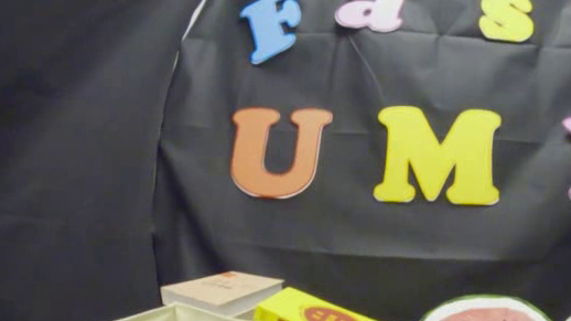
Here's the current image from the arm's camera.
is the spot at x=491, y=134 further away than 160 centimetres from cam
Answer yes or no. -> no
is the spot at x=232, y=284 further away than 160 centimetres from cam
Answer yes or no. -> no
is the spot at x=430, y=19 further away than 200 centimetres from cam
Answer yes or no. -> no
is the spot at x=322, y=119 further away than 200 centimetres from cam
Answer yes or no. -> no
